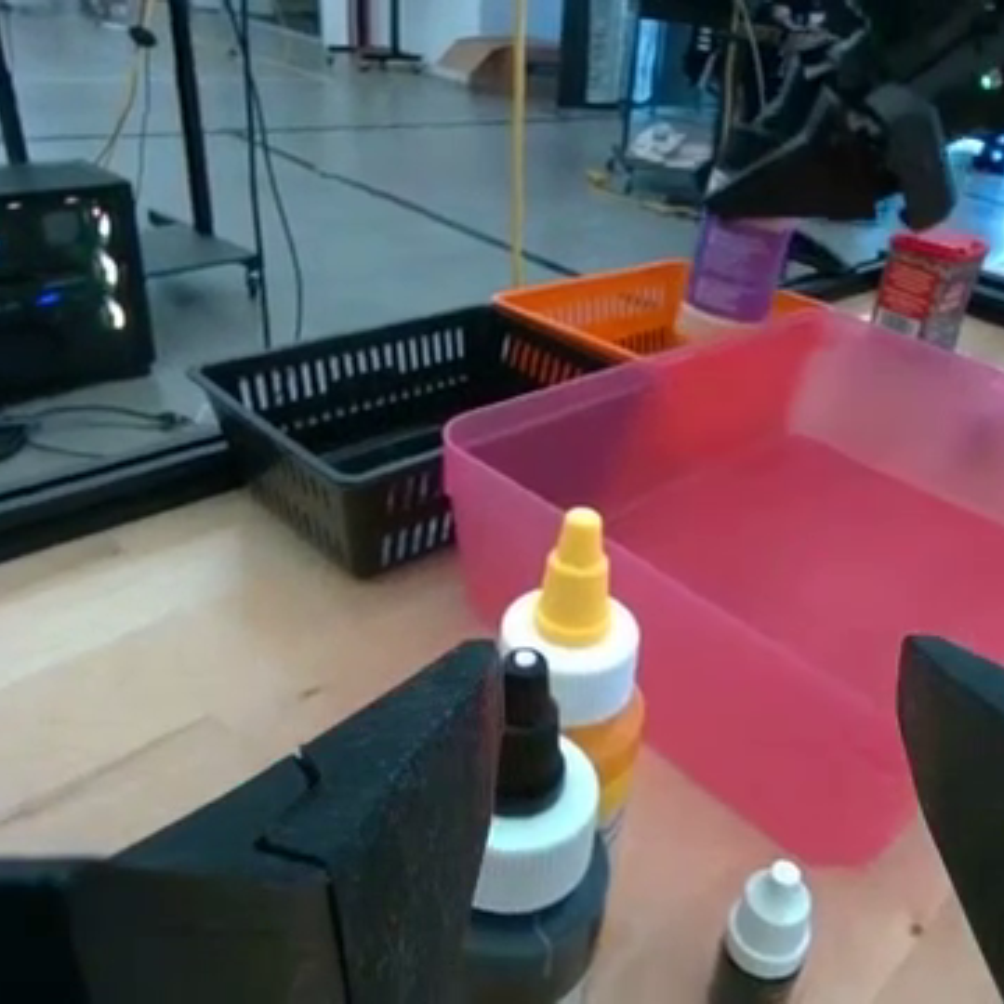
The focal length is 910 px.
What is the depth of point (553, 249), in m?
3.540
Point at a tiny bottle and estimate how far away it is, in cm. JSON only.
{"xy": [762, 952], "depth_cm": 19.5}
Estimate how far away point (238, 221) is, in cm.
307.6
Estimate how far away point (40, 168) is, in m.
2.103
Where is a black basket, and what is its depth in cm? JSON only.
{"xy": [336, 405], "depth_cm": 40.0}
